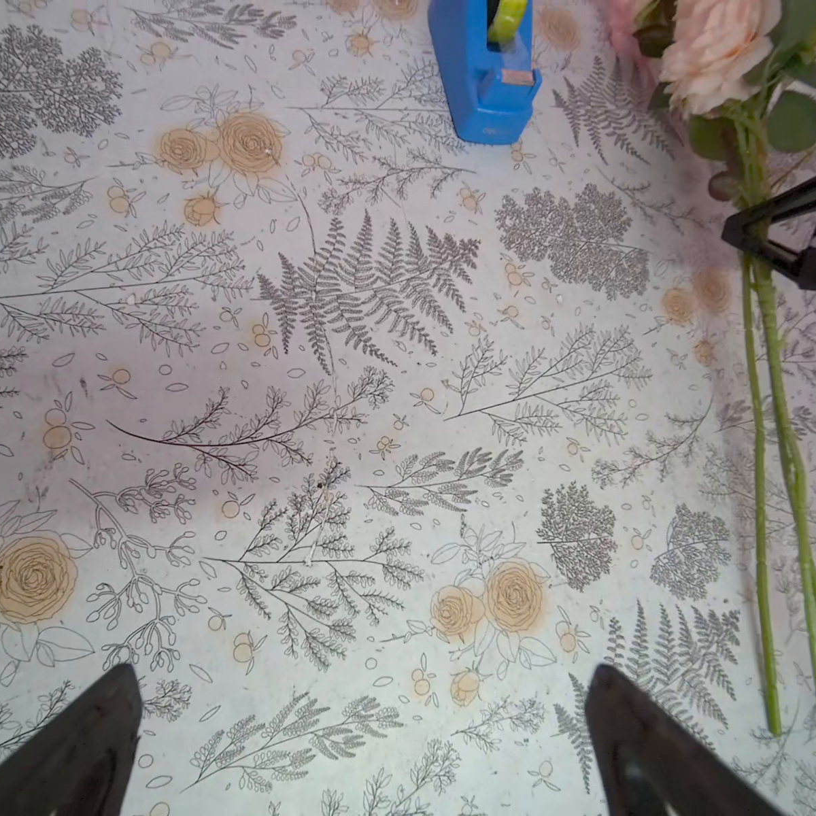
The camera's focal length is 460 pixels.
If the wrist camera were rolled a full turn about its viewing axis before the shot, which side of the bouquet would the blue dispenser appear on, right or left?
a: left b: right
a
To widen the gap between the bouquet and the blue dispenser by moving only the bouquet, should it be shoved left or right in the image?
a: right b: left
a
